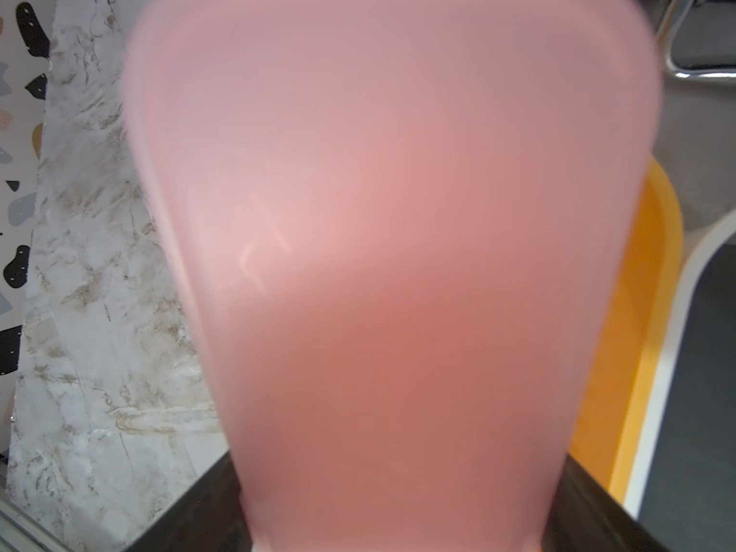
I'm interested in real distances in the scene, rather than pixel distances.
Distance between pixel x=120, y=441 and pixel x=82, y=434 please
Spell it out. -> Fifty-three millimetres.
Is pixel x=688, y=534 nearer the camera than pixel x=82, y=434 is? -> Yes.
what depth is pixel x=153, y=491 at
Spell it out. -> Three hundred twenty-seven millimetres.
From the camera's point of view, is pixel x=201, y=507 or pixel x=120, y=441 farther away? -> Pixel x=120, y=441.
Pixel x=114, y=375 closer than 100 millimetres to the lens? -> No.
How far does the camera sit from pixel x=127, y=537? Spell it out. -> Three hundred forty-four millimetres.
